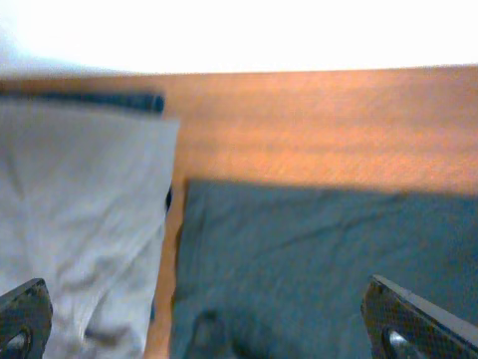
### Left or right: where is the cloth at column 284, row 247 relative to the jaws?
Right.

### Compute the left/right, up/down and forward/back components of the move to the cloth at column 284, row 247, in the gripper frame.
Right by 7.8 cm / down by 13.6 cm / forward by 19.7 cm.

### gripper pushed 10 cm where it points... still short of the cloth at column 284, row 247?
Yes.

